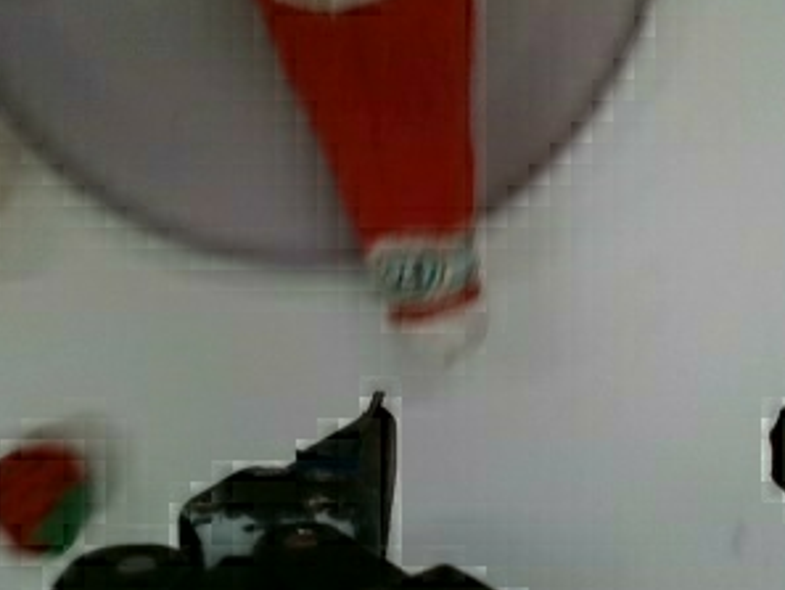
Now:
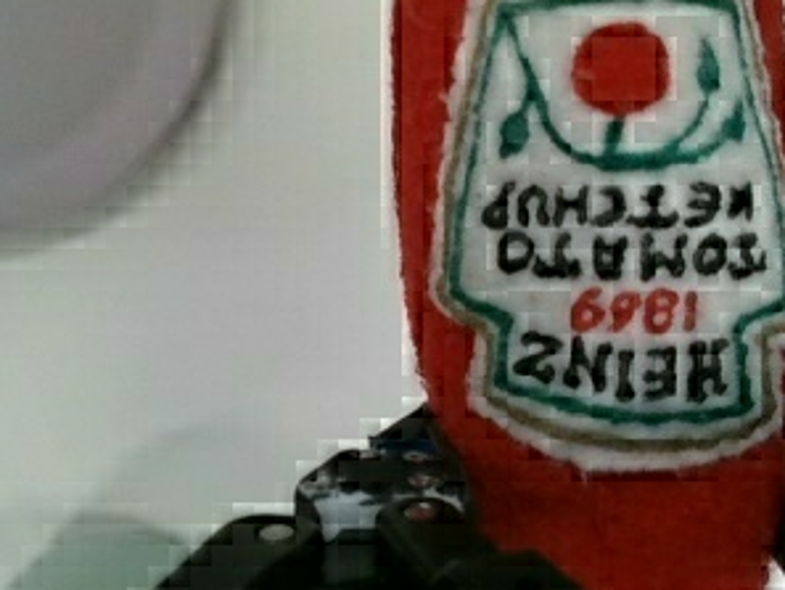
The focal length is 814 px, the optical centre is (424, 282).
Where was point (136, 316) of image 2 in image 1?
out of view
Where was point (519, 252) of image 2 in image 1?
out of view
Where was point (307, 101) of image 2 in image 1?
out of view
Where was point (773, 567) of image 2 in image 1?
moved
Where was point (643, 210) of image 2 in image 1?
out of view
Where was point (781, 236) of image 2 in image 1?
moved
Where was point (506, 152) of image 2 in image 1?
out of view
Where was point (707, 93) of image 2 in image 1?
out of view
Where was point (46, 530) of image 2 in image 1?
out of view
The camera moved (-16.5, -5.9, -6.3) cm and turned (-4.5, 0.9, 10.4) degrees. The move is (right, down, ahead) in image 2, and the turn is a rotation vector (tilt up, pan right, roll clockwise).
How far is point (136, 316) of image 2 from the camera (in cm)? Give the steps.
Match in image 1: out of view, so can't triangulate
Depth ≈ 36.5 cm
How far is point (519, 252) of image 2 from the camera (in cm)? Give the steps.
Match in image 1: out of view, so can't triangulate
Depth ≈ 12.7 cm
